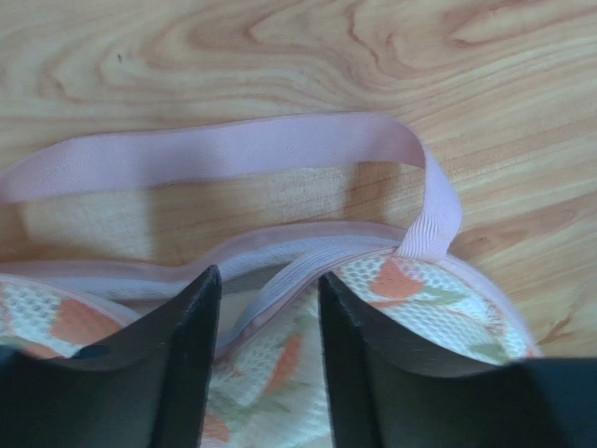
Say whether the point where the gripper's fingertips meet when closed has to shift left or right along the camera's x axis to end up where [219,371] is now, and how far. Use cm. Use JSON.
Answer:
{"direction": "left", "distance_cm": 1.8}

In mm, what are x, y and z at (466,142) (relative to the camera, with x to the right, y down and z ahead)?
(73, -35, 181)

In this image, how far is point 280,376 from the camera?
15.0 centimetres

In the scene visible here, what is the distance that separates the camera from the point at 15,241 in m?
0.142

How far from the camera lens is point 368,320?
0.096 metres

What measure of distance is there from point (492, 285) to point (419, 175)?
0.062 meters

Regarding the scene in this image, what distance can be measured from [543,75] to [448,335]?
122 millimetres

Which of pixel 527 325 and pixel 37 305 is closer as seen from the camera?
pixel 37 305

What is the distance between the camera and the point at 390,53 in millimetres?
164

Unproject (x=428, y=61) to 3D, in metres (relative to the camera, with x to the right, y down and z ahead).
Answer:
(0.053, -0.067, 0.169)

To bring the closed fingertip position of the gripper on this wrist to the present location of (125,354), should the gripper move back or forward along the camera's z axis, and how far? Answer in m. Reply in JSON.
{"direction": "back", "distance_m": 0.079}

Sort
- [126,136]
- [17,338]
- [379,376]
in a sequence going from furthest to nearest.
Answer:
[126,136] → [17,338] → [379,376]

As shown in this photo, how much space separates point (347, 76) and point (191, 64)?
0.200 ft

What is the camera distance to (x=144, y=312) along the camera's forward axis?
0.155 meters

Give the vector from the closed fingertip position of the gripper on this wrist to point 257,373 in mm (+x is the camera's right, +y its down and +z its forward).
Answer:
(-4, 35, 0)

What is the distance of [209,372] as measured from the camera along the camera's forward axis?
113 millimetres

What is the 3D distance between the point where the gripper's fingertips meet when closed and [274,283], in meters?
0.003

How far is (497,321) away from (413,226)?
0.168 feet

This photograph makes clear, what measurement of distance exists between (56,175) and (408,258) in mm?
134

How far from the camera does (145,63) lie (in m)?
0.142

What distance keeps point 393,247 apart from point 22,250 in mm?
141

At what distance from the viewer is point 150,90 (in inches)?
5.67

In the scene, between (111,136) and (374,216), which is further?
(374,216)

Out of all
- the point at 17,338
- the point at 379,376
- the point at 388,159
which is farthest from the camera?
the point at 388,159

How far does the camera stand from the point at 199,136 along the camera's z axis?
0.498ft

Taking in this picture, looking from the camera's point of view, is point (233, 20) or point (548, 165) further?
point (548, 165)

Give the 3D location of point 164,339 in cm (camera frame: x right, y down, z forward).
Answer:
(-2.7, 2.3, 8.0)
